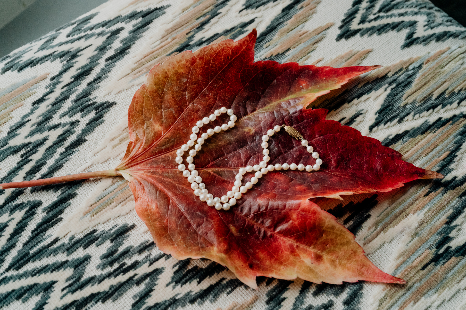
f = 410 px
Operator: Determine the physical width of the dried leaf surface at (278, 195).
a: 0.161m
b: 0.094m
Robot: a: 0.161m
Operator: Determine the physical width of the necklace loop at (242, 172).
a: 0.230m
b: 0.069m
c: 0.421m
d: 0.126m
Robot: b: 0.069m
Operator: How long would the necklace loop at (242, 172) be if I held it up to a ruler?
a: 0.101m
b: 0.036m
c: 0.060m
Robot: a: 0.101m
